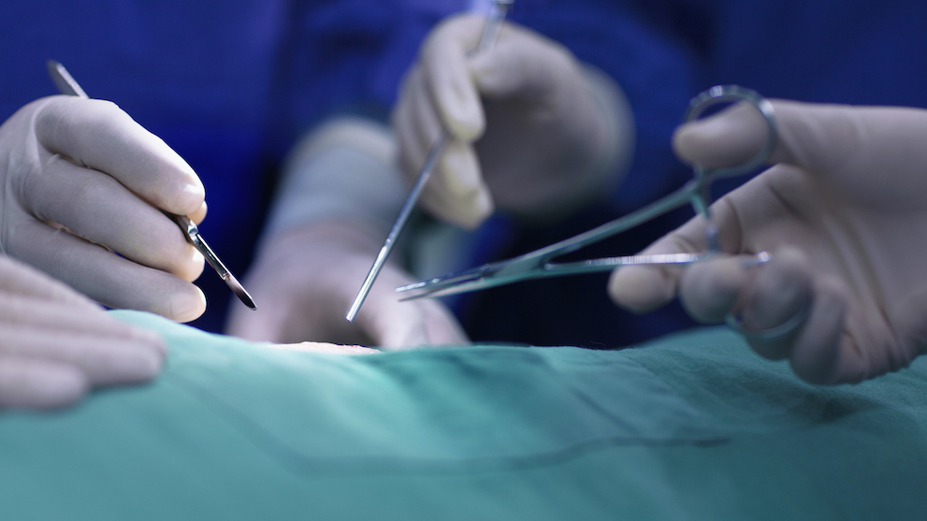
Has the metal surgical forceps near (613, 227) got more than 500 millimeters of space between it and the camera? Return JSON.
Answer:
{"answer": false}
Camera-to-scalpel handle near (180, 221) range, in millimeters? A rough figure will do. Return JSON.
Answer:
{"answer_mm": 371}
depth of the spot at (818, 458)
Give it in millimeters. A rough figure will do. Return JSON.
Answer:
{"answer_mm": 288}
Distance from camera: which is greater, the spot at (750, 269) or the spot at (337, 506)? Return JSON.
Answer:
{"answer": "spot at (750, 269)"}
